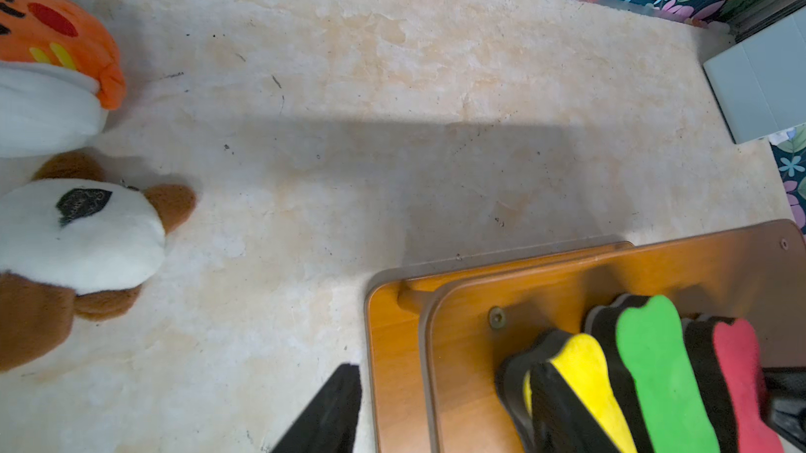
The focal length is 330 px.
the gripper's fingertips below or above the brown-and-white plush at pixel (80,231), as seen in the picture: below
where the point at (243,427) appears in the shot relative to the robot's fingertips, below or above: below
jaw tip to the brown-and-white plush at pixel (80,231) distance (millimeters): 210
